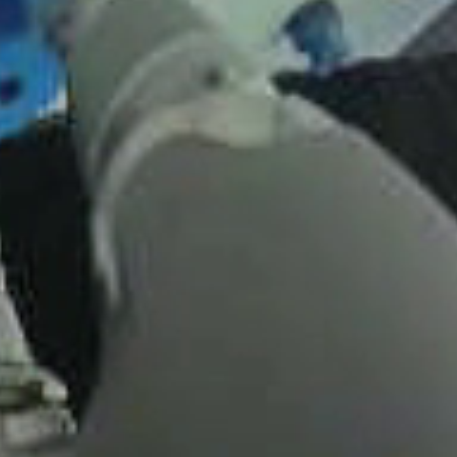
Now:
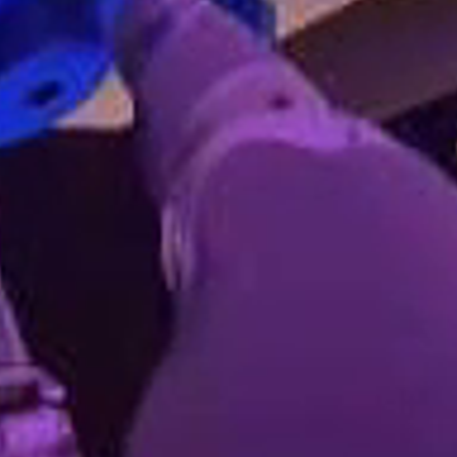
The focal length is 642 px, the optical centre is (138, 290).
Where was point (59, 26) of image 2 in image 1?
moved
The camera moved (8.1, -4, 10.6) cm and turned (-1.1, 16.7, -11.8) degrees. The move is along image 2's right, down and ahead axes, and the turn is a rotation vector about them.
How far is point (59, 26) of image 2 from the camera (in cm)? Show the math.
Match in image 1: it moved, so can't triangulate
Depth ~ 12.3 cm
